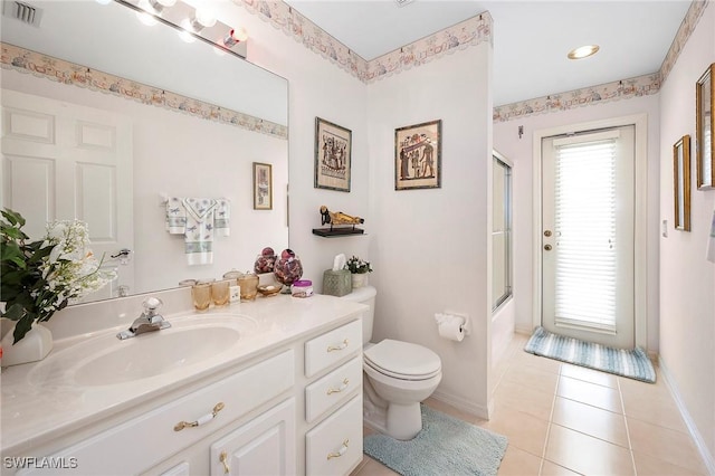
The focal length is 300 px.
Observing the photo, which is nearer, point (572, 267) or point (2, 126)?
point (2, 126)

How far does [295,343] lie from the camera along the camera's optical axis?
1.06 m

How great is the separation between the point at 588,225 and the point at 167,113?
3398 mm

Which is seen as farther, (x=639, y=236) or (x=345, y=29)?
(x=639, y=236)

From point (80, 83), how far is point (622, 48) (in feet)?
10.4

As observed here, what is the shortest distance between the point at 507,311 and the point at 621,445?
132 centimetres

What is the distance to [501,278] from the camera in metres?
2.73

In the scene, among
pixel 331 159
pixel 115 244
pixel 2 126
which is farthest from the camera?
pixel 331 159

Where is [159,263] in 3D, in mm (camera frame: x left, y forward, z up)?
(813, 1229, -103)

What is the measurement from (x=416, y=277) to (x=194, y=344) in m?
1.43

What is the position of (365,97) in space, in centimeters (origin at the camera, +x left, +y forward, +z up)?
(-6, 232, 109)

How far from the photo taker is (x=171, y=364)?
3.48 feet

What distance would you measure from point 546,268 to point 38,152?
365 centimetres

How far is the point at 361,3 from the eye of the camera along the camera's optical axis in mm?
1715

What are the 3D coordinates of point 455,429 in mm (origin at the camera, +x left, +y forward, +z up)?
(-564, 1728, -1105)

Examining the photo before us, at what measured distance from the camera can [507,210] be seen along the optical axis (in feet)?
9.78

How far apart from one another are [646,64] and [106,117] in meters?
3.52

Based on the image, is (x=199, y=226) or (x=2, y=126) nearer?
(x=2, y=126)

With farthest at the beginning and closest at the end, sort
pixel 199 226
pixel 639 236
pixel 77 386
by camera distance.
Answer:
pixel 639 236 > pixel 199 226 > pixel 77 386

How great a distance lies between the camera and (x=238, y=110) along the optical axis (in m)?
1.49

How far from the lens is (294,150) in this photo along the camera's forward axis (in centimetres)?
175

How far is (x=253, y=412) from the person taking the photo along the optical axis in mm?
931

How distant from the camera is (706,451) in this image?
1.47 meters
